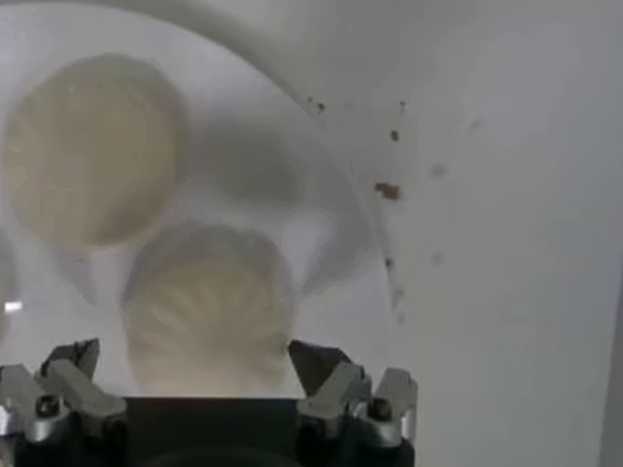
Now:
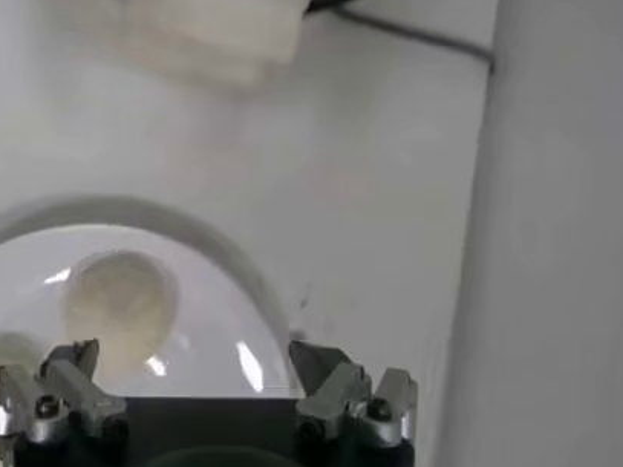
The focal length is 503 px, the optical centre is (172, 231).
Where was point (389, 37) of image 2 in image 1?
out of view
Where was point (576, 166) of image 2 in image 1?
out of view
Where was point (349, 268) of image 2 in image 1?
[465, 79]
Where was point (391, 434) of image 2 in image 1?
on the gripper
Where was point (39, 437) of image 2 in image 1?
on the gripper
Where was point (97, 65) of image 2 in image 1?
out of view
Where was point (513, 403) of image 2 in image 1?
out of view
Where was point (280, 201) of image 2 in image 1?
out of view
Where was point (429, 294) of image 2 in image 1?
[598, 116]
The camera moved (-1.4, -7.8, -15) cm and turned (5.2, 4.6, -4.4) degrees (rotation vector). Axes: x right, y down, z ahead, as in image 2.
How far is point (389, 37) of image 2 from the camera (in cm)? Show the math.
Match in image 1: out of view, so can't triangulate
Depth by eye: about 45.1 cm
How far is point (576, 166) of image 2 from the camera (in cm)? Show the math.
Match in image 1: out of view, so can't triangulate
Depth by eye: about 40.7 cm
